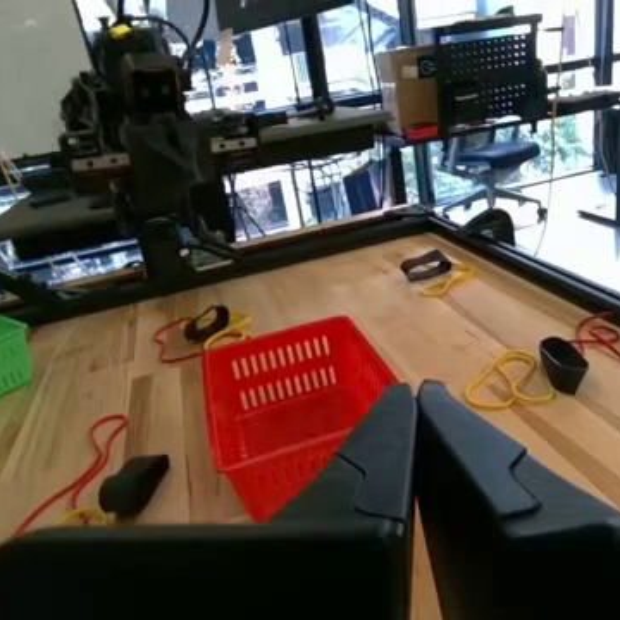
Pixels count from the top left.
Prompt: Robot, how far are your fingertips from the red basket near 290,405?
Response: 332 mm

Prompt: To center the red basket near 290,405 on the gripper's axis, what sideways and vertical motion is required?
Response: left: 70 mm / down: 161 mm

